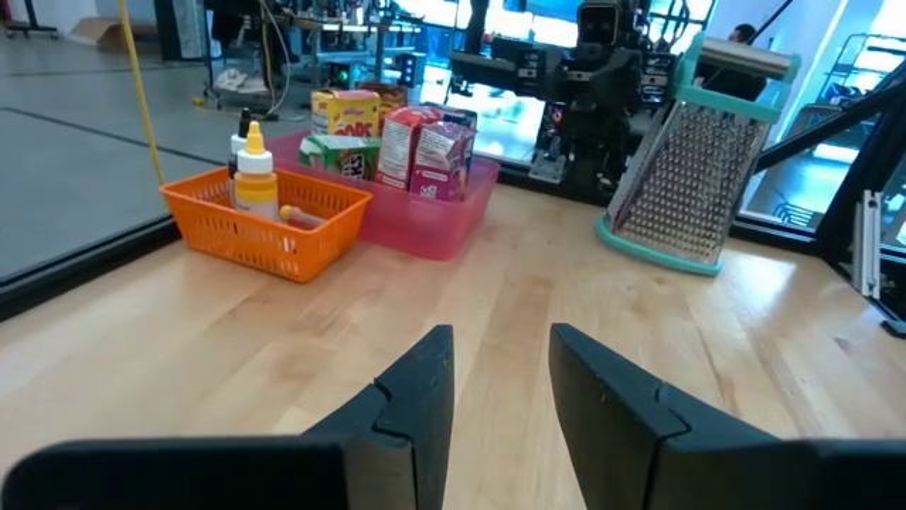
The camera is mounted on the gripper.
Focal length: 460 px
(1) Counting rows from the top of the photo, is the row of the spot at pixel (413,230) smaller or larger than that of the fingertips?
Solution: The row number is smaller for the spot at pixel (413,230).
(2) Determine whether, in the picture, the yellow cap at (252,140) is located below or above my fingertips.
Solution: The yellow cap at (252,140) appears above the fingertips in the picture.
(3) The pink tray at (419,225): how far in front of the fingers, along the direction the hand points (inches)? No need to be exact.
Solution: 14 inches along the approach axis.
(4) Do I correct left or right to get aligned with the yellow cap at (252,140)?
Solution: The answer is left.
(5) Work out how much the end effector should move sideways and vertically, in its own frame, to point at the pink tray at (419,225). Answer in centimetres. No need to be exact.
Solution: The gripper should go 5 centimetres left and 7 centimetres down.
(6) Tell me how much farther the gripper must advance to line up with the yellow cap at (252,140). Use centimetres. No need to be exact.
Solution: Approximately 29 centimetres.
